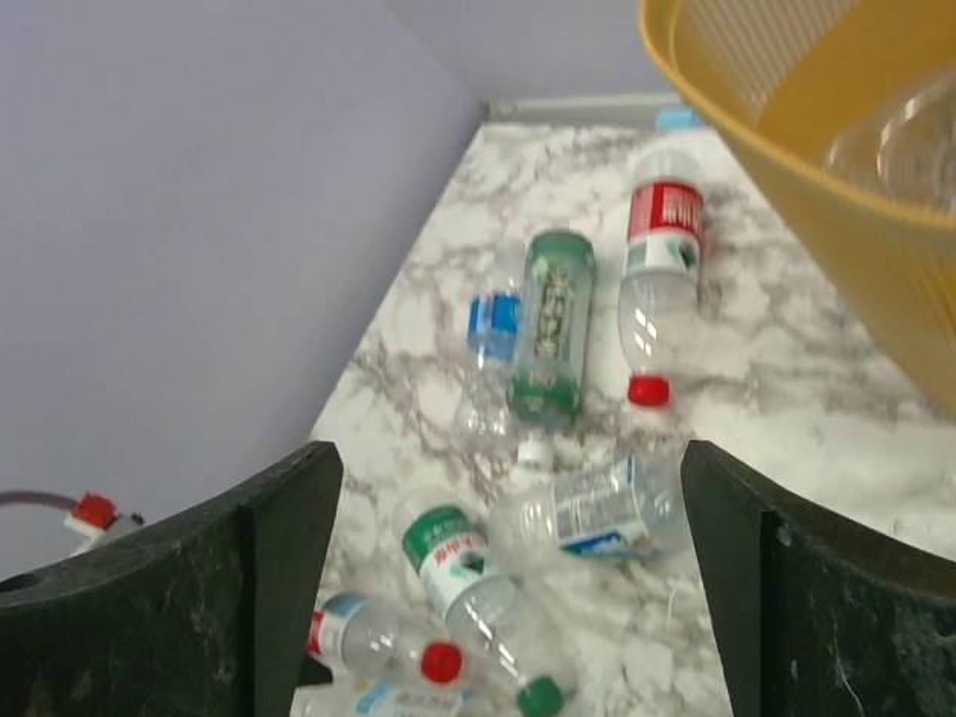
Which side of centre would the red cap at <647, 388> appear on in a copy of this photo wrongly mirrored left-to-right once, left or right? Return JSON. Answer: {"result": "left"}
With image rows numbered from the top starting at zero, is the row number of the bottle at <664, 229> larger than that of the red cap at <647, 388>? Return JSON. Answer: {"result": "no"}
